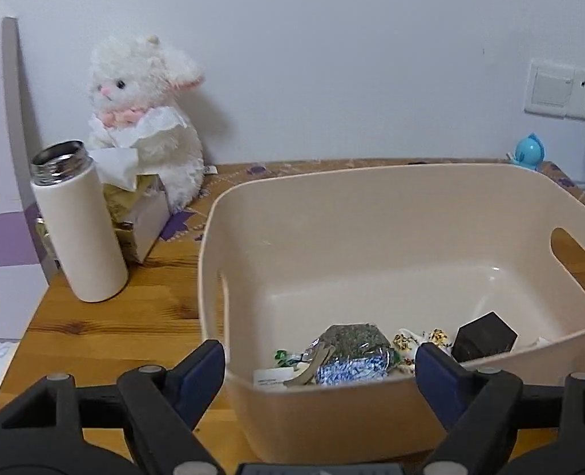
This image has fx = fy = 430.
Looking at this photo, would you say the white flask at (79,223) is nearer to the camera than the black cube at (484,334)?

no

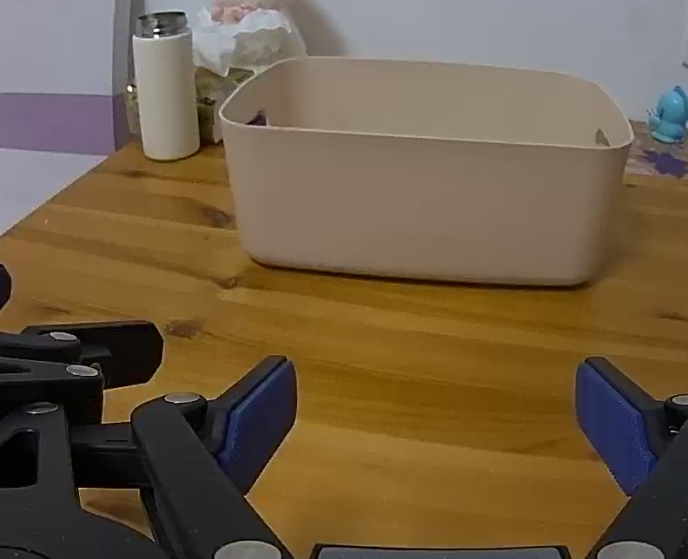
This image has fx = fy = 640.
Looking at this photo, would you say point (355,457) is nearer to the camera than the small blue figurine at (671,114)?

yes

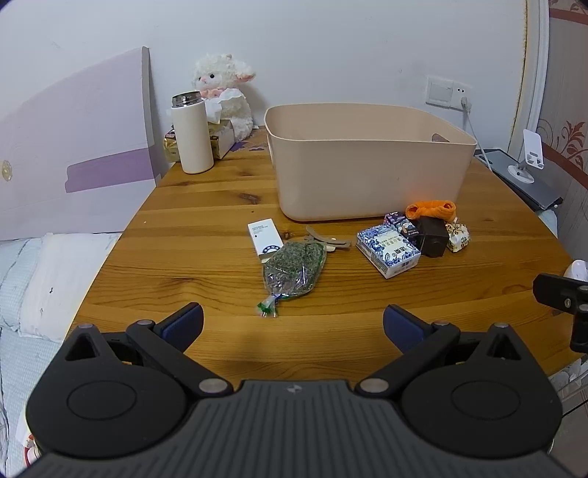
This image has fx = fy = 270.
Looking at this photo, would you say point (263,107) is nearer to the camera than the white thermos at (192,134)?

no

